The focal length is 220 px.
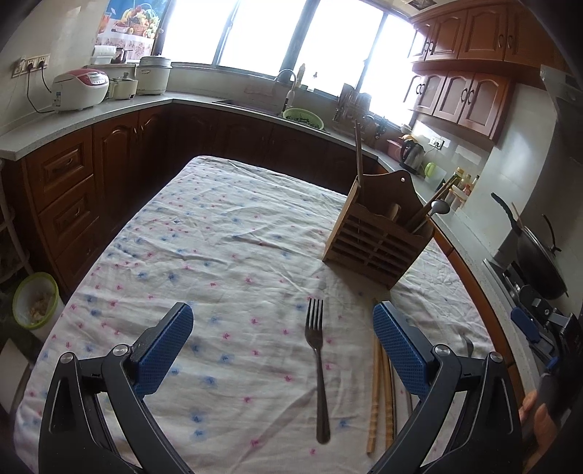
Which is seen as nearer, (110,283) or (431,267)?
(110,283)

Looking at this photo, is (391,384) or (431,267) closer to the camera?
(391,384)

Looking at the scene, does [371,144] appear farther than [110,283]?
Yes

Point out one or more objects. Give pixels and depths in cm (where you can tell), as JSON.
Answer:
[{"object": "green bin", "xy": [35, 302]}, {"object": "wooden utensil holder", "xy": [379, 237], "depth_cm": 32.4}, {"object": "flowered tablecloth", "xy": [218, 233], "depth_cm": 34.7}, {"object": "wok", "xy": [539, 255]}, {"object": "metal fork", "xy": [318, 360], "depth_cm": 22.7}]

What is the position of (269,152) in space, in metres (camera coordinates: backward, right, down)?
(-1.376, -0.073, -0.560)

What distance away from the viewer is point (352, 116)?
4.992ft

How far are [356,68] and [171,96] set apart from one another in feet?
5.286

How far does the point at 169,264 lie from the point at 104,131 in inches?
36.25

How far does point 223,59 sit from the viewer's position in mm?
1559

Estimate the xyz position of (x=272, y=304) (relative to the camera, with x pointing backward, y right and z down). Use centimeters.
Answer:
(-27.1, -1.0, 8.1)

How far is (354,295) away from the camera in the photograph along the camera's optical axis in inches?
12.94

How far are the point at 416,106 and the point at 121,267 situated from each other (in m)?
1.996

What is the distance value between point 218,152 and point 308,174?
2.044 ft

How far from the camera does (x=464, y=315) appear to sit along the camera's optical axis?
1.194ft

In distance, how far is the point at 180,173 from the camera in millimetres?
469

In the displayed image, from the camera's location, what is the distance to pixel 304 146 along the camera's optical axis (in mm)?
1336

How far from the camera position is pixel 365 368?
0.759 feet

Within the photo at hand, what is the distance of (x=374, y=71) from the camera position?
1538 millimetres
